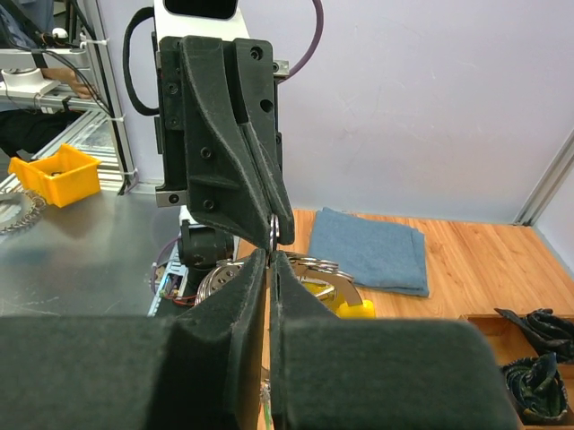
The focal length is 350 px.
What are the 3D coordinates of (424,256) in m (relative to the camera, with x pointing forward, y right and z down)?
(0.724, 0.292, 0.092)

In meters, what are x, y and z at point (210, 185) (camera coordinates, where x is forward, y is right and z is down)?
(0.196, -0.041, -0.015)

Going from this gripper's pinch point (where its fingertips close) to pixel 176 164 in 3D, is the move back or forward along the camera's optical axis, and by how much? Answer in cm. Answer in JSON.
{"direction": "forward", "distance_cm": 5.9}

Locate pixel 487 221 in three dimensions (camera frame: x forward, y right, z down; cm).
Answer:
(92.4, 54.2, 2.4)

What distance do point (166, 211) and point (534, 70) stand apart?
82.8 cm

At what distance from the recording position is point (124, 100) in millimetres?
758

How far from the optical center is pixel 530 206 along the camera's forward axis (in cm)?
87.9

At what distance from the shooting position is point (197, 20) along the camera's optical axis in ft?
0.67

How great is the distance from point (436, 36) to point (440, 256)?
0.45 meters

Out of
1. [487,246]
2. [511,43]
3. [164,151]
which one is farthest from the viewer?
[487,246]

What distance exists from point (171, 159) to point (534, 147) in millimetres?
874

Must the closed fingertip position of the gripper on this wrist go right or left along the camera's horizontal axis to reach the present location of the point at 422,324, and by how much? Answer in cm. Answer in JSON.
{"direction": "right", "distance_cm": 2.0}

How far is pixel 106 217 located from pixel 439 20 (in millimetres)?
788

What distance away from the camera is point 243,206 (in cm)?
16.7

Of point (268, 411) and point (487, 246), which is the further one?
point (487, 246)

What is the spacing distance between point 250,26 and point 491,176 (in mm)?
653

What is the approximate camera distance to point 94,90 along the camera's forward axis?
2.471 ft

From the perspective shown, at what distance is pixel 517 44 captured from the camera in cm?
66.1

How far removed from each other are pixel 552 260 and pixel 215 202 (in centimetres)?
86.7

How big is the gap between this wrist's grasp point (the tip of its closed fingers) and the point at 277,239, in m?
0.009

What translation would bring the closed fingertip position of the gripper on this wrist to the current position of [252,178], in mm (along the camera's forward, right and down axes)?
(10, -8, -35)

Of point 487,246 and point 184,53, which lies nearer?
point 184,53

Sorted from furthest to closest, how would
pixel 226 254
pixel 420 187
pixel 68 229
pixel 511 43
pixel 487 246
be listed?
1. pixel 420 187
2. pixel 487 246
3. pixel 68 229
4. pixel 511 43
5. pixel 226 254

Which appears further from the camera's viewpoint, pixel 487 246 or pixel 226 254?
pixel 487 246

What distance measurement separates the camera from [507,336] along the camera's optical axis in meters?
0.59

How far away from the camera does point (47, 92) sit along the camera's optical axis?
4.142 ft

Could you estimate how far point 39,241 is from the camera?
0.70 m
